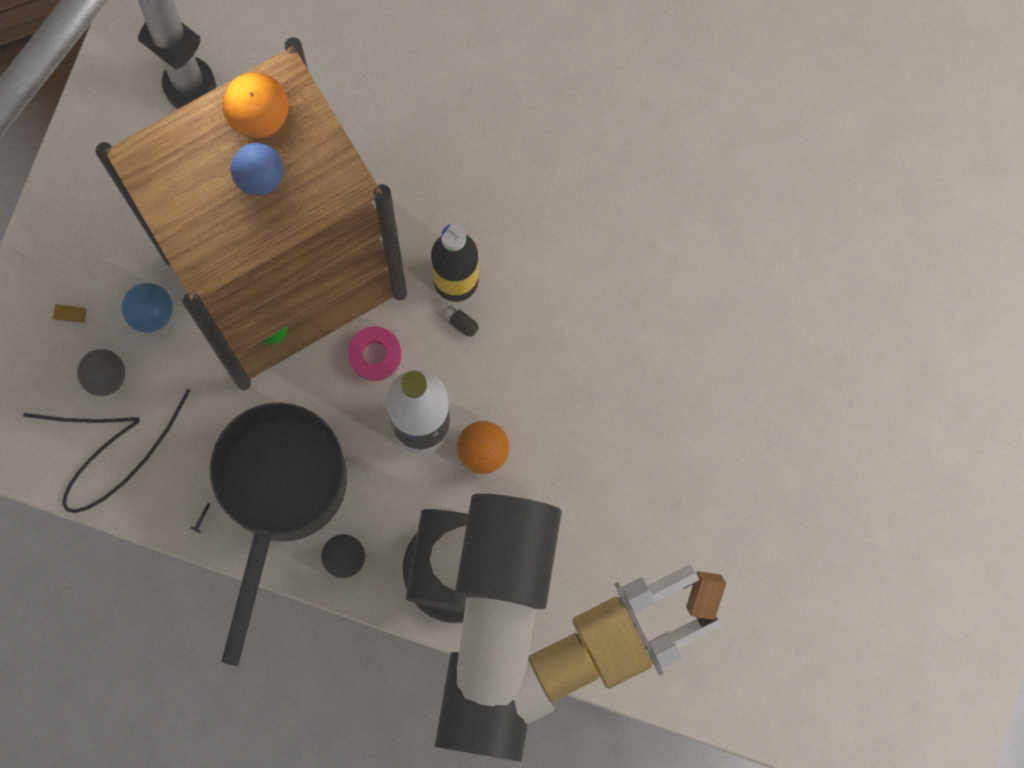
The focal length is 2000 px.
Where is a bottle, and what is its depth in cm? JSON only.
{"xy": [418, 411], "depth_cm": 240.5}
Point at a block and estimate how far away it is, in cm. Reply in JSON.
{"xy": [69, 313], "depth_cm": 264.2}
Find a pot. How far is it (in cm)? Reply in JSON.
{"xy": [274, 489], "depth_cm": 260.8}
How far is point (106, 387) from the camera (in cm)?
258.5
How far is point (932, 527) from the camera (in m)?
2.616
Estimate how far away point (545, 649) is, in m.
2.352
